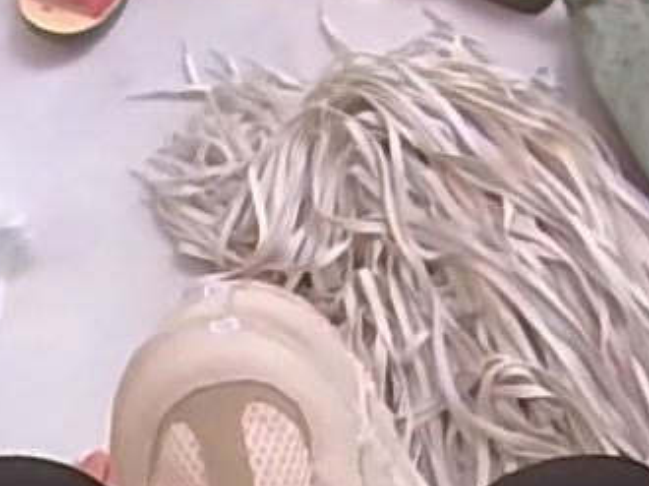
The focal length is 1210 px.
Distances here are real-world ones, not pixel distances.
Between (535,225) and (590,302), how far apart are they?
66mm

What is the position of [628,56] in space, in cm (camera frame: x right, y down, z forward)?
(25.2, -15.5, 100.3)

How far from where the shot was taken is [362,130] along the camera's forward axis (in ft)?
2.928

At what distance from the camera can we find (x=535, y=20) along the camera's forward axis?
107.2 centimetres

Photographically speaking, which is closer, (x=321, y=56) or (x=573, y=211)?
(x=573, y=211)

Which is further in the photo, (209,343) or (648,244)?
(648,244)

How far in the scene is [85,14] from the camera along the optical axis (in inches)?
40.40

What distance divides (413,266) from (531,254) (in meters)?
0.088

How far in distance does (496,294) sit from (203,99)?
325 millimetres

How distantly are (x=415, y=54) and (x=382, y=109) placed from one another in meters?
0.117

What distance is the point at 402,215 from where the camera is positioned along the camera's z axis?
880 mm

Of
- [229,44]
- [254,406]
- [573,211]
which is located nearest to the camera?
[254,406]

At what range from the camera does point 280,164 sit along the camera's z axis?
0.908 meters

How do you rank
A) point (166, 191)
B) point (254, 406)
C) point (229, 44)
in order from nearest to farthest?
point (254, 406)
point (166, 191)
point (229, 44)

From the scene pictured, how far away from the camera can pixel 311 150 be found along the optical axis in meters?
0.902

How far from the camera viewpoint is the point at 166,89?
3.358ft

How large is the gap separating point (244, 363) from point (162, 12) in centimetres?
71.5

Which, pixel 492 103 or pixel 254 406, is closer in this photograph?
pixel 254 406

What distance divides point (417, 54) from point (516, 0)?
5.56 inches

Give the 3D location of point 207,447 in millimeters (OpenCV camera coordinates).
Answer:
(-37, 65, 381)

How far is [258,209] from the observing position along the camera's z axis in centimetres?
89.0

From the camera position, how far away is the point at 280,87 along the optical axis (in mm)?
1011

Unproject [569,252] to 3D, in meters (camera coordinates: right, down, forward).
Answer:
(0.170, 0.007, 0.839)
